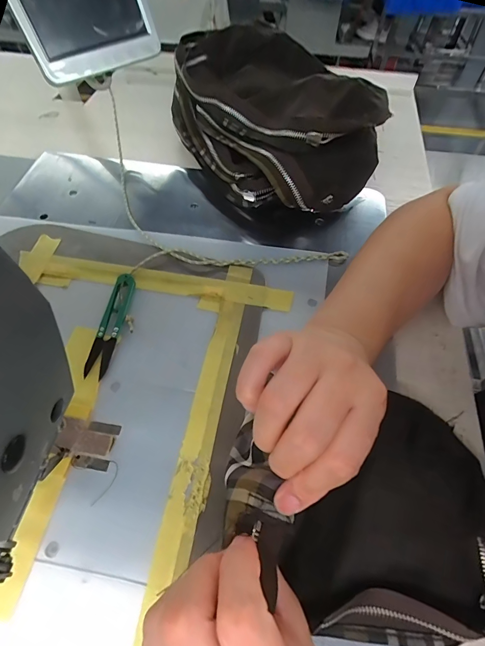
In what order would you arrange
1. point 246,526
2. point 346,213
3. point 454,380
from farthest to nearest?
point 346,213, point 454,380, point 246,526

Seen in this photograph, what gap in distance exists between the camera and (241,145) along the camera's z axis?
0.376m

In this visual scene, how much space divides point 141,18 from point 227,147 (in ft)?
0.675

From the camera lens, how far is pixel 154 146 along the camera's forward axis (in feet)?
1.677

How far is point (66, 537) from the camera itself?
0.232 m

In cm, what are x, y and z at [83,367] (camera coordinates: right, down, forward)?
(-13.8, 3.9, 29.5)

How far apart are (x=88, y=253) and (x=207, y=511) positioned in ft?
0.918

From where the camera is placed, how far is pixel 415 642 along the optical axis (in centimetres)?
20.5

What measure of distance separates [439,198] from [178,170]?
11.55 inches

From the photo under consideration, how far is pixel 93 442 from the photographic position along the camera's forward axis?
259 millimetres

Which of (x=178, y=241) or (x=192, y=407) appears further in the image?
(x=178, y=241)

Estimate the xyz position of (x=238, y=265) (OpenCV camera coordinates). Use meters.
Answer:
(-0.005, -0.060, 0.353)

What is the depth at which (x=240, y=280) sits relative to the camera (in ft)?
1.130

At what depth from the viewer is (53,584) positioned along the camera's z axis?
0.721ft

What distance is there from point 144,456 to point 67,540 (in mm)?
70

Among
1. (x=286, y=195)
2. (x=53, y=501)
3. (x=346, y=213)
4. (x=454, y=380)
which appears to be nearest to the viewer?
(x=53, y=501)

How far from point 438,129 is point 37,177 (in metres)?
2.559

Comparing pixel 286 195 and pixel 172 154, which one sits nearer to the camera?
pixel 286 195

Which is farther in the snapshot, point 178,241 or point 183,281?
point 178,241

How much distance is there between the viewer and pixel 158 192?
1.332ft

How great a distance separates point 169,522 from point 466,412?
0.253 m

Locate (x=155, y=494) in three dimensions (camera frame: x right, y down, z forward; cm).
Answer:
(-6.3, 12.5, 24.6)

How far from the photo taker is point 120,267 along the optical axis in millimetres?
351
